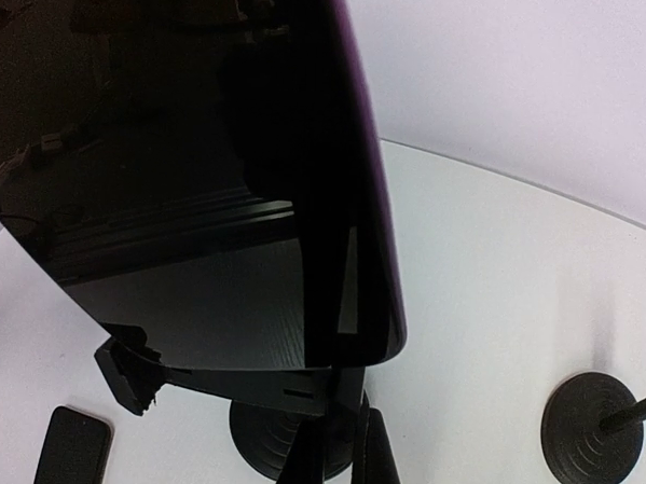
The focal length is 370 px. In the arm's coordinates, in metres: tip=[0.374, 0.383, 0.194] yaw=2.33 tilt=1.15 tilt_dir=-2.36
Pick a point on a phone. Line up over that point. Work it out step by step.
Phone: pixel (68, 478)
Going straight down, the gripper lands at: (334, 478)
Error right in the picture ≈ -0.233 m
Error up in the picture ≈ -0.028 m
Picture right, in the arm's axes = (cos(yaw), sin(yaw)) = (cos(2.33), sin(2.33)) = (-0.688, 0.725)
Picture up, in the arm's axes = (-sin(yaw), cos(yaw)) = (-0.725, -0.688)
Move = error right × picture right + error up × picture up = -0.233 × (-0.688, 0.725) + (-0.028) × (-0.725, -0.688) = (0.181, -0.150) m
Goal = tip + move = (0.374, 0.383) + (0.181, -0.150) = (0.555, 0.233) m
Distance to move = √(0.181² + (-0.150)²) = 0.235 m
Already lined up (within 0.02 m)? 0.235 ≥ 0.02, so no
